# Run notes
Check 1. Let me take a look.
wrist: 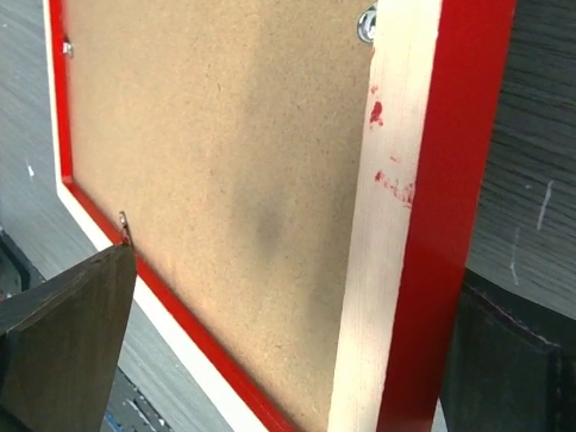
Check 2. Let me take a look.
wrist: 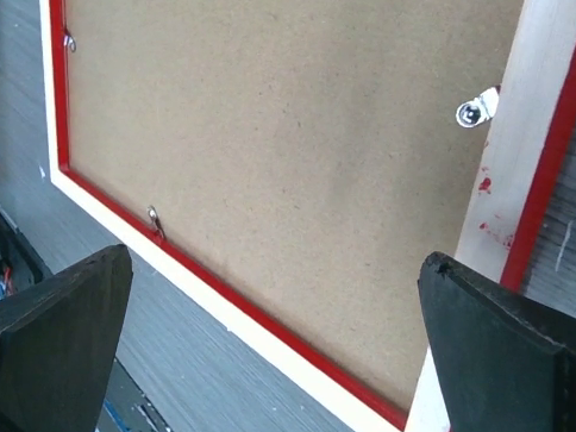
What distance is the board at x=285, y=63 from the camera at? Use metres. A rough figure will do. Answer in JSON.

{"estimate_m": 0.20}

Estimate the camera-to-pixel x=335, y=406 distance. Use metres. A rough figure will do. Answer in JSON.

{"estimate_m": 0.21}

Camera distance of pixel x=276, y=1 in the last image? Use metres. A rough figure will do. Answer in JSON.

{"estimate_m": 0.20}

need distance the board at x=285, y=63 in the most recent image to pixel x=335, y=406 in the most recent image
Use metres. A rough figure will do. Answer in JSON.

{"estimate_m": 0.14}

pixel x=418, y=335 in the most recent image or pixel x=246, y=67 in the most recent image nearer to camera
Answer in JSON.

{"estimate": "pixel x=418, y=335 in the most recent image"}

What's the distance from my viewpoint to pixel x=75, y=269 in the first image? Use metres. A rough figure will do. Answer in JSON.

{"estimate_m": 0.13}

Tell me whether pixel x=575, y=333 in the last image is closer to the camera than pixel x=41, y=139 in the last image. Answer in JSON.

{"estimate": true}

